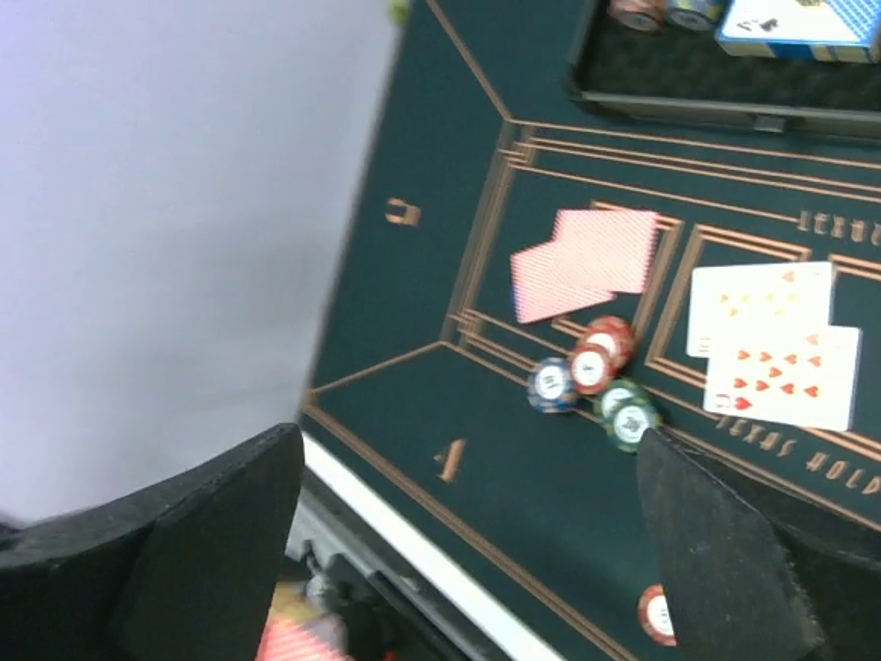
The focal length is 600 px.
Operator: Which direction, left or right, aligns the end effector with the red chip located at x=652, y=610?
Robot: Right
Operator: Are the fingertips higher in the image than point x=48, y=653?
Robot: Yes
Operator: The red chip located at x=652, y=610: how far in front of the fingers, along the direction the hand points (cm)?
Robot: 5.6 centimetres
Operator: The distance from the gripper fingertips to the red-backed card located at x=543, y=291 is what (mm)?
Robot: 374 millimetres
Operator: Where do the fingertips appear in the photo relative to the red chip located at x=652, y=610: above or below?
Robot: Above
